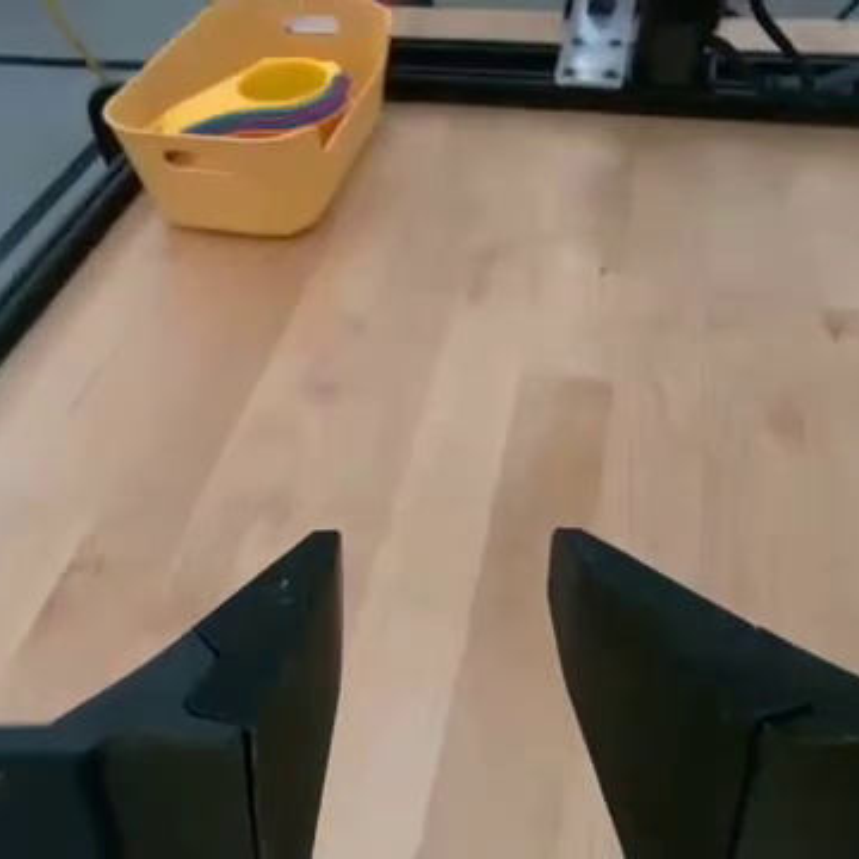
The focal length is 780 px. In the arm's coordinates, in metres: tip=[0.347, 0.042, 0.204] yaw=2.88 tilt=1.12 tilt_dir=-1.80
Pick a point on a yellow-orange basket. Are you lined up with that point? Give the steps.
Yellow-orange basket: at (235, 182)
Spot straight below the gripper: below the picture
Error right in the picture: about -0.109 m
Error up in the picture: about 0.380 m
Picture right, in the arm's axes = (cos(yaw), sin(yaw)) = (cos(2.88), sin(2.88)) = (-0.966, 0.259)
Picture up, in the arm's axes = (-sin(yaw), cos(yaw)) = (-0.259, -0.966)
Move = error right * picture right + error up * picture up = -0.109 * (-0.966, 0.259) + 0.380 * (-0.259, -0.966) = (0.007, -0.395) m
New position = tip + move = (0.347, 0.042) + (0.007, -0.395) = (0.354, -0.353) m
Distance to move = sqrt(0.007^2 + (-0.395)^2) = 0.395 m
Lined up (within 0.02 m)? 0.395 >= 0.02, so no
